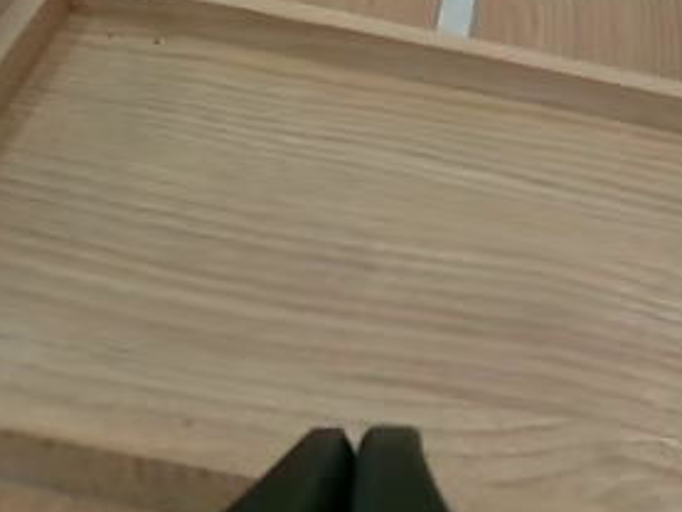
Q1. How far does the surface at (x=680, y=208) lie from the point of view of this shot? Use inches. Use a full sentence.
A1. From the lens, the surface at (x=680, y=208) is about 11.0 inches away.

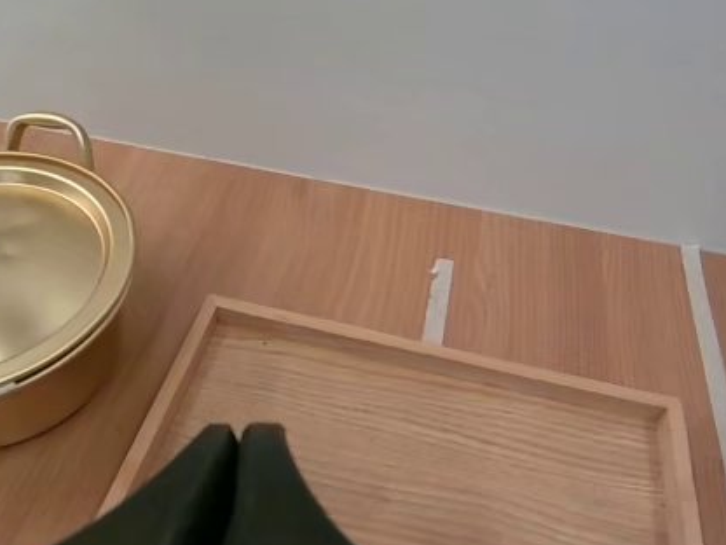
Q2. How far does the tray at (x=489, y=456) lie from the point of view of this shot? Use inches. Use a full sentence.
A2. From the lens, the tray at (x=489, y=456) is about 13.6 inches away.

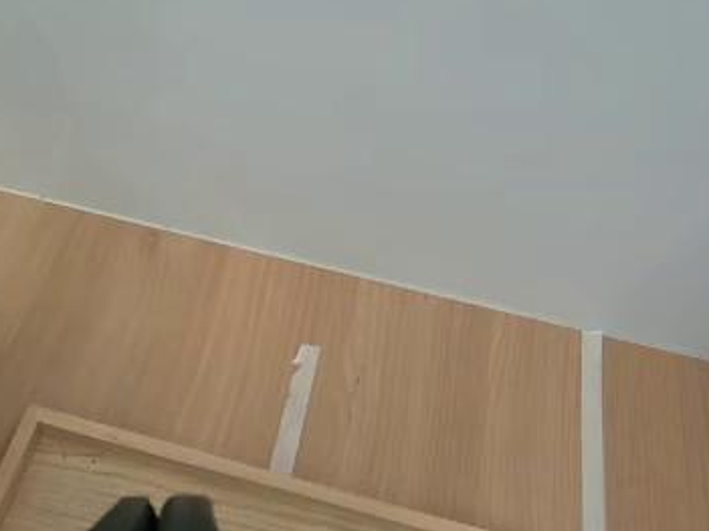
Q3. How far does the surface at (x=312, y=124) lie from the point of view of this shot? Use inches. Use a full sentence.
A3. From the lens, the surface at (x=312, y=124) is about 15.8 inches away.

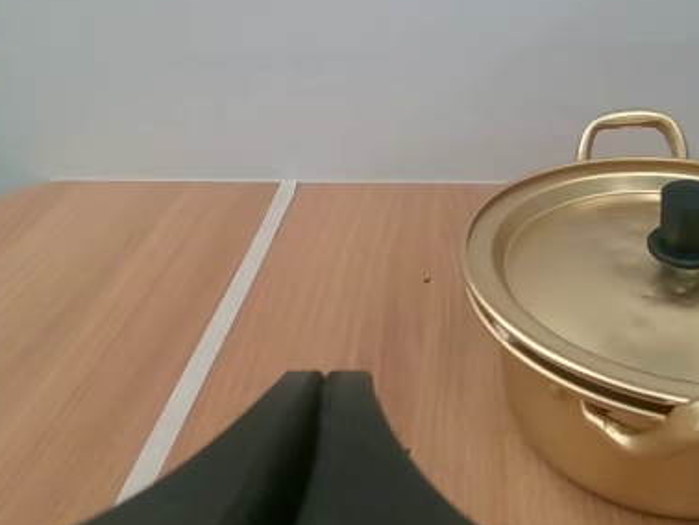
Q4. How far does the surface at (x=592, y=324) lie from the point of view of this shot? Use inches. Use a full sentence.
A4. From the lens, the surface at (x=592, y=324) is about 9.6 inches away.

